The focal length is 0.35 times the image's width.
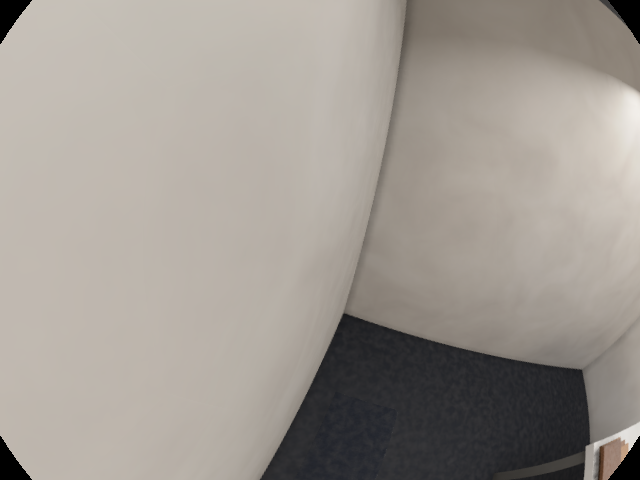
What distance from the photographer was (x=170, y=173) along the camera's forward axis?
74 millimetres

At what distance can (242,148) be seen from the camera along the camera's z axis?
0.111 meters

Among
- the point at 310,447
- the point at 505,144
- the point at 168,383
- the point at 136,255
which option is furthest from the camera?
the point at 310,447

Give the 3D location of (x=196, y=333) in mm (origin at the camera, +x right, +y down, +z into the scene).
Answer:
(-75, 57, 115)

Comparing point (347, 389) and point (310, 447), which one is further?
point (347, 389)

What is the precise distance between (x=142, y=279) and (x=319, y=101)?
189mm

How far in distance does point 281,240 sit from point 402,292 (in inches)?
48.04

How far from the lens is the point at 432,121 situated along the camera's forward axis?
28.46 inches

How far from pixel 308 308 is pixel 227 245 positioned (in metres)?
0.297

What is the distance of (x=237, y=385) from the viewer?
0.189 m

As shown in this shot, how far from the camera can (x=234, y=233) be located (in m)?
0.130

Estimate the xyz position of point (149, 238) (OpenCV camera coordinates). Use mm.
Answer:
(-68, -1, 73)

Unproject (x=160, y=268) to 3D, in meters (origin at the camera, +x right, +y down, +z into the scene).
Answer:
(-0.070, 0.013, 0.082)

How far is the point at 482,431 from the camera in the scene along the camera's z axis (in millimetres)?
796

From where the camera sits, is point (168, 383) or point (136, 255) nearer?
point (136, 255)

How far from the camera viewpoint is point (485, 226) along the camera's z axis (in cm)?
84.8

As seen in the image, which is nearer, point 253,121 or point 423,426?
point 253,121

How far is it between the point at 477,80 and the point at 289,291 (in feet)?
3.130

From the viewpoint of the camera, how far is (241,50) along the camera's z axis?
0.077 metres

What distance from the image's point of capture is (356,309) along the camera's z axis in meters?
1.498

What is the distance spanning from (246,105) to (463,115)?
90.8 centimetres

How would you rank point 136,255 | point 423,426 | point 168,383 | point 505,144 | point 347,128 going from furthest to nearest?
point 423,426, point 505,144, point 347,128, point 168,383, point 136,255

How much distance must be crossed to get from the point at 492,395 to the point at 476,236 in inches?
47.86
